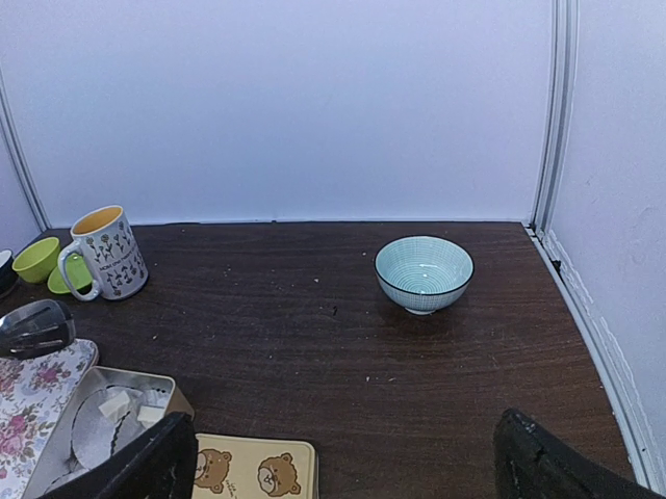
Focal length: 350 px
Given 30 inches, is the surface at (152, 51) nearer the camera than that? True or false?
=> True
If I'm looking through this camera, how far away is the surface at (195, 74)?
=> 20.2 inches
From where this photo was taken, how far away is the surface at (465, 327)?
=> 14.7 inches
